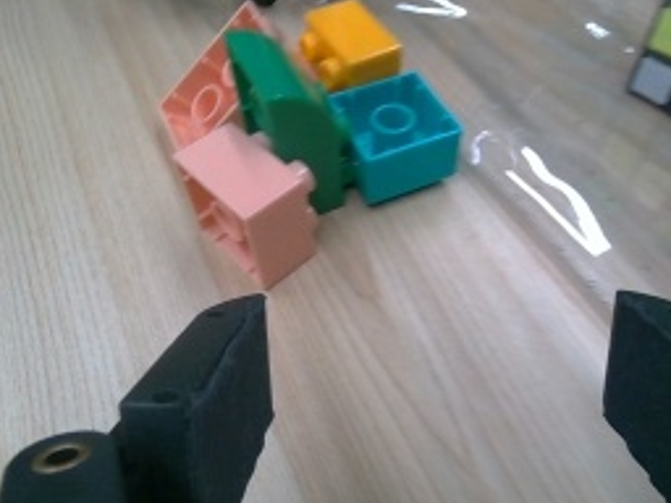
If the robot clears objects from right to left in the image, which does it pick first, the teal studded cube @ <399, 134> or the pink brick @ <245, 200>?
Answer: The teal studded cube
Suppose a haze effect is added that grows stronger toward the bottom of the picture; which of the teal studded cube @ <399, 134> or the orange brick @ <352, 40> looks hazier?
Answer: The teal studded cube
